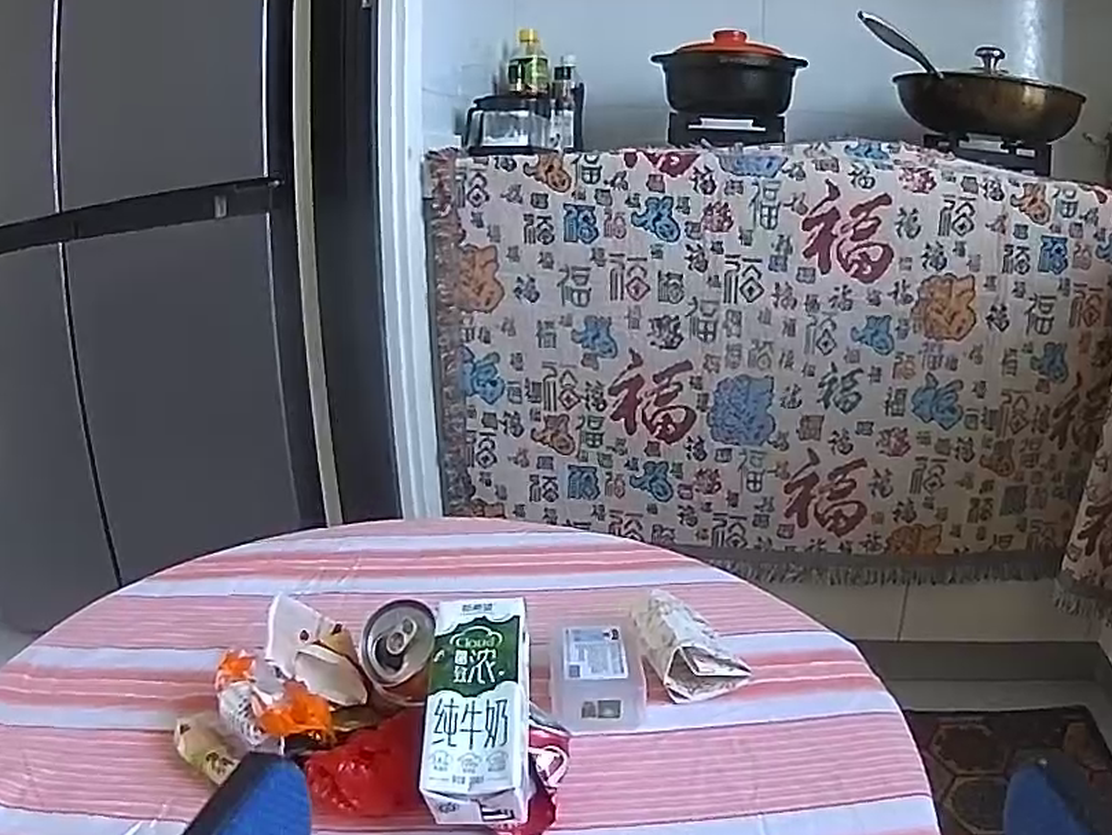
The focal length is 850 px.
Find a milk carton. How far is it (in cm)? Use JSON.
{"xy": [474, 769], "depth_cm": 41.1}
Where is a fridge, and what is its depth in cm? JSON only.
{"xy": [107, 18], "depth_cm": 92.8}
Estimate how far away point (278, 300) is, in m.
1.08
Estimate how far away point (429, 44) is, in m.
1.00
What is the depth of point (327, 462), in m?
1.16
